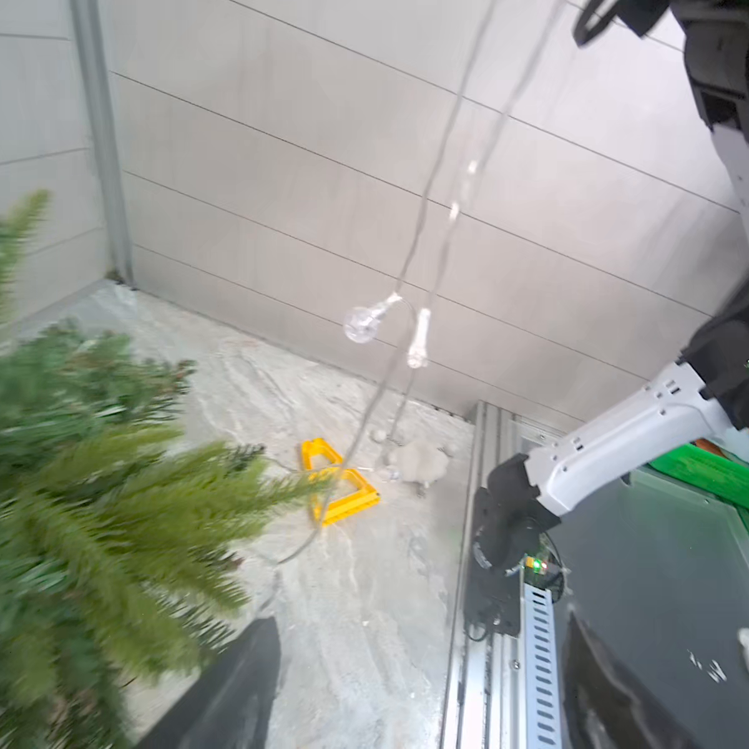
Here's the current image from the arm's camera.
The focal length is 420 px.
<question>Looking at the image, does the tree at 0,454 sit to the right of the end effector? Write 1 for yes and 0 for no.</question>
<answer>0</answer>
<question>Project the fingertip-to-tree at 0,454 vector onto the approach axis: how long is it (inches)?</question>
<answer>3.4</answer>
